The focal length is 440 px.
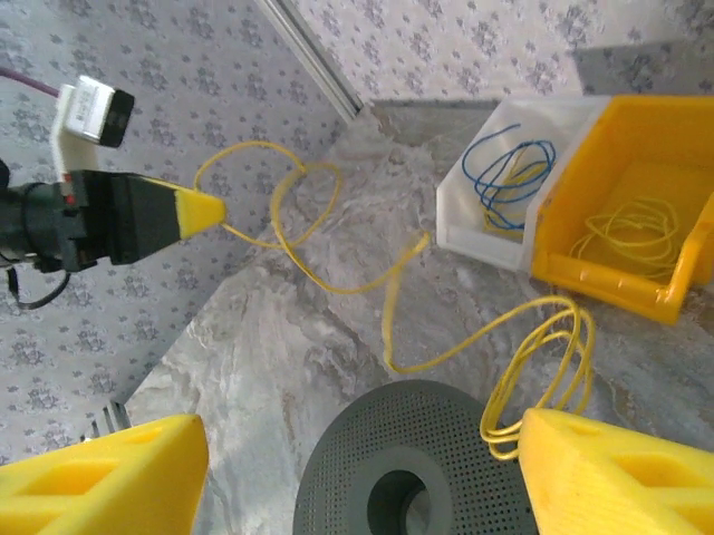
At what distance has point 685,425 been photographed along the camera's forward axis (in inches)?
12.08

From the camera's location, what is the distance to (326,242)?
67.3 cm

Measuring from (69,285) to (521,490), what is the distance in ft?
2.336

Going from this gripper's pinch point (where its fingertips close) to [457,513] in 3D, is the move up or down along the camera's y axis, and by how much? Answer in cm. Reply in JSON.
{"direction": "down", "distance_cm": 13.3}

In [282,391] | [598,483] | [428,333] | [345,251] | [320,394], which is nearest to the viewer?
[598,483]

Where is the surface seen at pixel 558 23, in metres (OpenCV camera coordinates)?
(0.219, -0.268, 0.473)

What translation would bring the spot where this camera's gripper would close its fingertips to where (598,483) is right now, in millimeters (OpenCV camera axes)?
(35, -3, -28)

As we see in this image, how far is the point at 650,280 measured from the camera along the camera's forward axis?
0.362 meters

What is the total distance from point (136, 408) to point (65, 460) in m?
0.752

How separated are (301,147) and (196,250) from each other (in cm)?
28.7

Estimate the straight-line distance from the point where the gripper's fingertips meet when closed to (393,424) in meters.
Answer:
0.286

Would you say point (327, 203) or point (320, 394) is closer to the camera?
point (320, 394)

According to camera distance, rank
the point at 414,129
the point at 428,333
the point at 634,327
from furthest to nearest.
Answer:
the point at 414,129, the point at 428,333, the point at 634,327

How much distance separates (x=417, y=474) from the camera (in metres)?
0.327

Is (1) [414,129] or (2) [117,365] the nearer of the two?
(1) [414,129]

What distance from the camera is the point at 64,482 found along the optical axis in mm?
71

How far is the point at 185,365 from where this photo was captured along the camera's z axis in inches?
27.87

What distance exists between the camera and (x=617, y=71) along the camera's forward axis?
47.8 cm

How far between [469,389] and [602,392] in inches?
4.47

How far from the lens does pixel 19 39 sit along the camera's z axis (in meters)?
0.577

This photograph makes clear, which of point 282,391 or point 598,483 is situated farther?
point 282,391

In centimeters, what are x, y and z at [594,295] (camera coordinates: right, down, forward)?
(19.8, 2.4, 36.5)

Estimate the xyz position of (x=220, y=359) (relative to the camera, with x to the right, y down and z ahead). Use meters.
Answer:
(-0.211, 0.140, 0.664)

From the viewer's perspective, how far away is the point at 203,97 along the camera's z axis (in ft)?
2.410

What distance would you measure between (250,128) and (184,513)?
79.3cm

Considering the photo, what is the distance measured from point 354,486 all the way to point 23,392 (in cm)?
63.8

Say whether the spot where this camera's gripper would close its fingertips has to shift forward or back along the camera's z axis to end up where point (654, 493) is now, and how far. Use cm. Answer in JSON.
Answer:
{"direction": "back", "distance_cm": 3.4}
